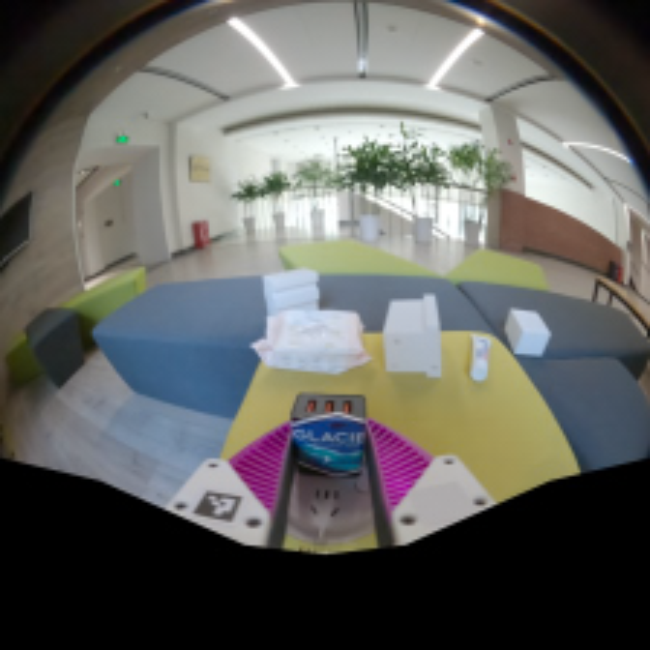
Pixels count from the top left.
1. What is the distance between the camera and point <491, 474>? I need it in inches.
6.7 inches or so.
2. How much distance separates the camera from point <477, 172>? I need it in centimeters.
Roughly 308.6 centimeters from the viewpoint.
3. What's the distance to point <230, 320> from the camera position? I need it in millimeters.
Somewhere near 601 millimeters.
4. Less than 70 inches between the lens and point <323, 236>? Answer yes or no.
no
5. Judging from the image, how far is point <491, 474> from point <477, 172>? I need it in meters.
Somewhere around 4.638 meters.
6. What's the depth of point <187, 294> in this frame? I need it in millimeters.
The camera is 822 millimeters from point <187, 294>.
